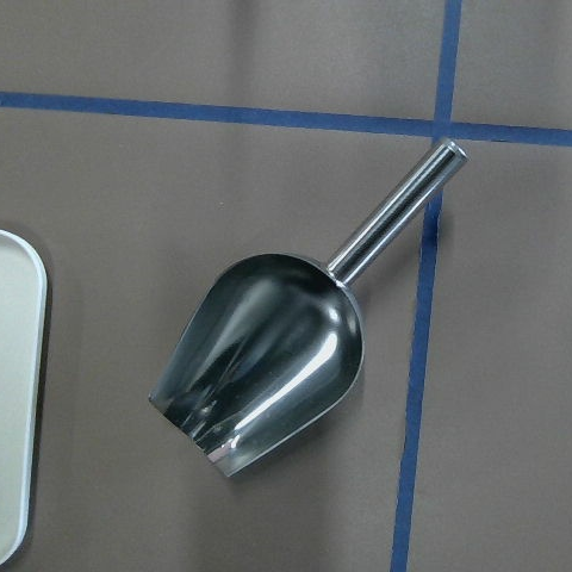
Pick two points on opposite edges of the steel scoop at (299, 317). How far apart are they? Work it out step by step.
Actual size ≈ 23.4 cm
Opposite edges: (186, 433), (462, 152)
Apparent size = sqrt((462 - 186)^2 + (433 - 152)^2) = 394 px
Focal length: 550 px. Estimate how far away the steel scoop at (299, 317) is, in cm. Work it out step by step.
Distance from the camera = focal length * actual size / apparent size = 550 * 23.4 / 394 = 32.7 cm
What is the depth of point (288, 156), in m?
0.345
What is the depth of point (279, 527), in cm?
35.3
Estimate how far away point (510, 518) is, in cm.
34.1
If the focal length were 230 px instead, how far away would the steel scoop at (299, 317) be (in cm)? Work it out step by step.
Distance from the camera = focal length * actual size / apparent size = 230 * 23.4 / 394 = 13.7 cm
